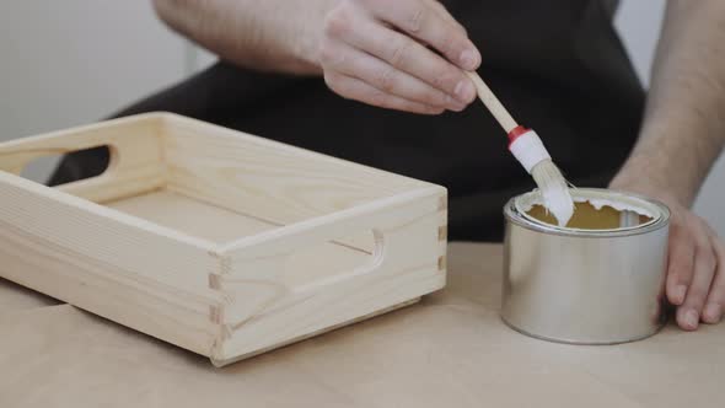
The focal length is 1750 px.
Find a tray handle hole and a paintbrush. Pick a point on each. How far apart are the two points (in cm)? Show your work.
Tray handle hole: pixel (333, 261), depth ≈ 124.5 cm
Paintbrush: pixel (531, 155), depth ≈ 116.2 cm
Offset across the image ≈ 15.1 cm
Depth offset = 124.5 − 116.2 = 8.3 cm
Straight-line distance = √(offset across the image² + depth offset²) = √(15.1² + 8.3²) = 17.2 cm
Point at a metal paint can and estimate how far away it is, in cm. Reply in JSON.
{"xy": [586, 269], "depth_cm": 112.1}
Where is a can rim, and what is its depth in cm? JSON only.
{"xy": [592, 234], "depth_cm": 110.7}
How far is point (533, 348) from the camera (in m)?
1.142
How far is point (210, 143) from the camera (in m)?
1.387
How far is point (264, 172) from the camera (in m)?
1.337
